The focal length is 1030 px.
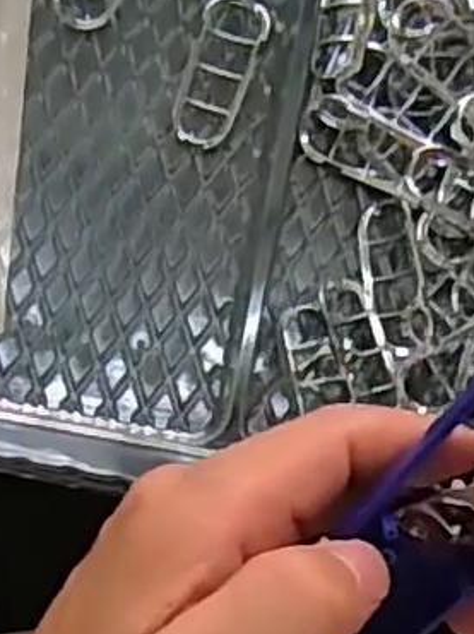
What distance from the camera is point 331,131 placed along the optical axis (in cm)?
35.9

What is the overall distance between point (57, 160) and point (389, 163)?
0.112 metres

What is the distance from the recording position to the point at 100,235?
351mm

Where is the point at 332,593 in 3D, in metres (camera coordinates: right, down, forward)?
(0.020, 0.057, 0.210)

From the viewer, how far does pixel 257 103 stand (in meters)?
0.356

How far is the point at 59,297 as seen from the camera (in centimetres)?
34.6

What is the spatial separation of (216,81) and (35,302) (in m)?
0.097

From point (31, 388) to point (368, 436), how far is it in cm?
13.5

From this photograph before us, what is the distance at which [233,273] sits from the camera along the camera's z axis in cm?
35.0

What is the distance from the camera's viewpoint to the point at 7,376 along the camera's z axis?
1.104 feet

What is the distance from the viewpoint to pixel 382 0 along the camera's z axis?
348 millimetres

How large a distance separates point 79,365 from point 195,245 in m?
0.056

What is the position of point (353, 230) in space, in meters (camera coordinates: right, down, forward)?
(0.039, -0.029, 0.357)

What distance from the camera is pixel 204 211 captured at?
0.353m

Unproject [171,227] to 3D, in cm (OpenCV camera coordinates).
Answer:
(-2.2, -3.0, 35.3)

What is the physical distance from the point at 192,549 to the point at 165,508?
12 millimetres

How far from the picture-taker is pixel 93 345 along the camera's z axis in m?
0.343

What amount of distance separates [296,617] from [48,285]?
17.3 centimetres
